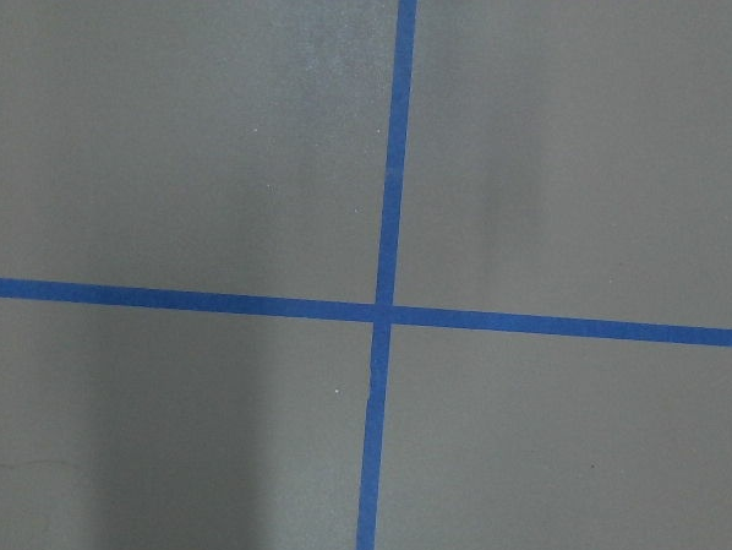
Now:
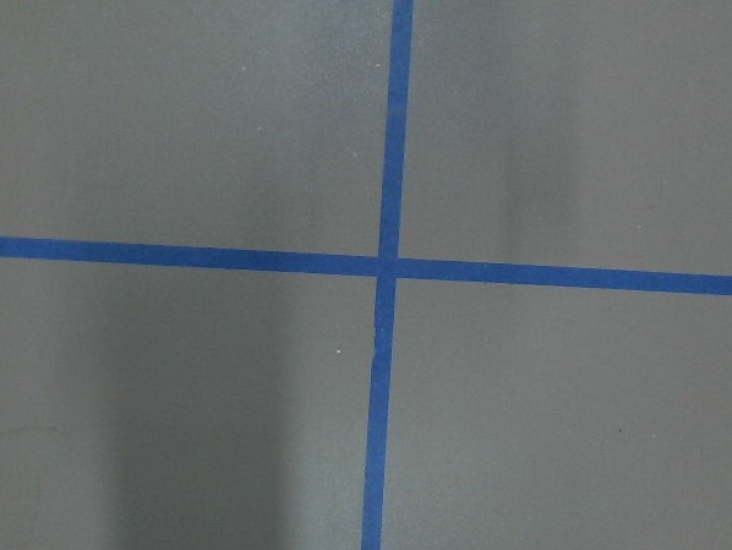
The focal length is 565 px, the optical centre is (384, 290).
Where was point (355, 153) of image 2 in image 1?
[356, 210]
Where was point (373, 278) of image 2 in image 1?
[370, 324]
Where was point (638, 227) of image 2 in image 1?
[609, 281]
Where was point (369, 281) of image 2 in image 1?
[366, 326]
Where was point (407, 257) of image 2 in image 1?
[401, 305]
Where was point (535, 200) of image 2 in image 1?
[518, 255]
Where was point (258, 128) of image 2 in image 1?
[267, 184]
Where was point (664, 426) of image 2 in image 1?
[632, 462]
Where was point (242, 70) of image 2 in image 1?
[254, 132]
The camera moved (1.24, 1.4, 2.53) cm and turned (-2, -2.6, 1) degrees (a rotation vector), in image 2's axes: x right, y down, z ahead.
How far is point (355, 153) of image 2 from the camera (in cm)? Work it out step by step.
Same point in image 1: (356, 210)
Lens distortion: small
With the camera's turn undone = (356, 210) rotated by (2, 2.6, -1) degrees = (380, 190)
Parallax in y = 190 - 153 = 37 px
Pixels from centre = 190 - 290 = -100 px
Depth = (focal length * move down - pixels from centre * move ahead) / parallax = (565 * 1.4 - (-100) * 2.53) / 37 = (791 - (-253)) / 37 = 1044 / 37 = 28.2 cm
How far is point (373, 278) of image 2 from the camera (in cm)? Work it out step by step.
Same point in image 1: (370, 324)
Lens distortion: small
With the camera's turn undone = (370, 324) rotated by (2, 2.6, -1) degrees = (396, 304)
Parallax in y = 304 - 278 = 26 px
Pixels from centre = 304 - 290 = 14 px
Depth = (focal length * move down - pixels from centre * move ahead) / parallax = (565 * 1.4 - 14 * 2.53) / 26 = (791 - 35.42) / 26 = 755.58 / 26 = 29.1 cm
